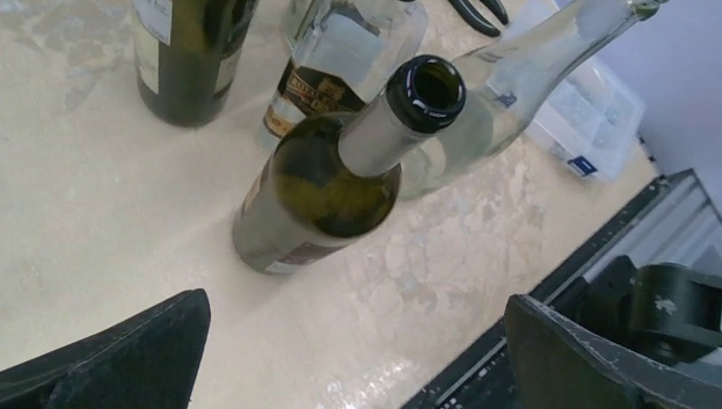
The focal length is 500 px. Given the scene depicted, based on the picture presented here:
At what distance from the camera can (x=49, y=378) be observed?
8.3 cm

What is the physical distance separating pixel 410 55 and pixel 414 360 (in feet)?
0.944

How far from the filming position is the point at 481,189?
541mm

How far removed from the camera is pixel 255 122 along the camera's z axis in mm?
466

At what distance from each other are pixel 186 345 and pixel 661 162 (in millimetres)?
751

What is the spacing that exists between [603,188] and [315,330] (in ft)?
1.326

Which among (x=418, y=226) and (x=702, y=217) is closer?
(x=418, y=226)

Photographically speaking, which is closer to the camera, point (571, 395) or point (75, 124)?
point (571, 395)

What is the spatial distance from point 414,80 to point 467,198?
0.365 meters

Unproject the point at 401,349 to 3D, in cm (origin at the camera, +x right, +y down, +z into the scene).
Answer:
(3.8, 13.5, 46.2)

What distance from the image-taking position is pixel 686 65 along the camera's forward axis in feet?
2.021

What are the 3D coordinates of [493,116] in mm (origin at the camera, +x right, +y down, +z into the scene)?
(91, -60, 341)

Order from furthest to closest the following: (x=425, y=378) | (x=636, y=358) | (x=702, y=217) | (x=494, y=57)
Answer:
(x=702, y=217)
(x=425, y=378)
(x=494, y=57)
(x=636, y=358)

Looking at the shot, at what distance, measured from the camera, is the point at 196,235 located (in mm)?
421

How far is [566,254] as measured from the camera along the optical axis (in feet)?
1.845

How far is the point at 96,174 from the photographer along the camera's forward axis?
1.330ft

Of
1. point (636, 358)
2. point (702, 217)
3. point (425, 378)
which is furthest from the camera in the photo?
point (702, 217)

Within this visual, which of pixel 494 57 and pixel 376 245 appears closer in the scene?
pixel 494 57

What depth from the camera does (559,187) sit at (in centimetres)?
58.3

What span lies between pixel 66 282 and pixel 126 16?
233 mm

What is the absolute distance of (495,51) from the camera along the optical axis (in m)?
0.328

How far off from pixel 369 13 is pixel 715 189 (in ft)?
2.036

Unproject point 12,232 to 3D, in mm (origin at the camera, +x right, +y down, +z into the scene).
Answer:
(-257, 21, 375)
